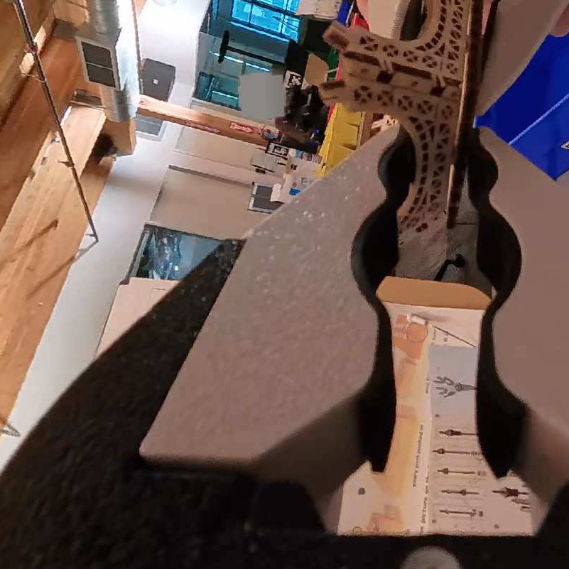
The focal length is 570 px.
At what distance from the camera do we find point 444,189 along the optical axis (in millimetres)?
122

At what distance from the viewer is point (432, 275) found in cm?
263.4

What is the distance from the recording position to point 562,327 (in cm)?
7.5

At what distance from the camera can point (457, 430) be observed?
20.79 inches

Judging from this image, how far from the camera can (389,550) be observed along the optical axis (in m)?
0.056

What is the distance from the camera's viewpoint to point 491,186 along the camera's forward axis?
0.104m
